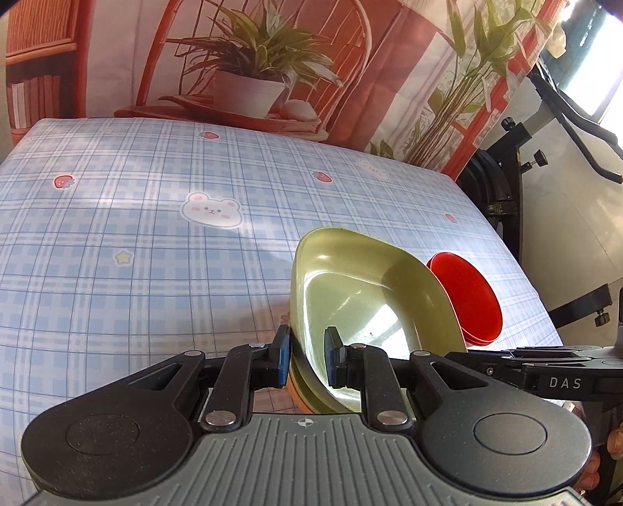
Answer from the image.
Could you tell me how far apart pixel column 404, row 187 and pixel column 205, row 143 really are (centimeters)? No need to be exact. About 35 centimetres, straight-line.
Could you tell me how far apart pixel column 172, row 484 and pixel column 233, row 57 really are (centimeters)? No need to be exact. About 55 centimetres, straight-line.
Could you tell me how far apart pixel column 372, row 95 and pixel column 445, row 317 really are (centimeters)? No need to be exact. About 55 centimetres, straight-line.
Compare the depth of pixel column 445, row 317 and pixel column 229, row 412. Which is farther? That's pixel column 445, row 317.
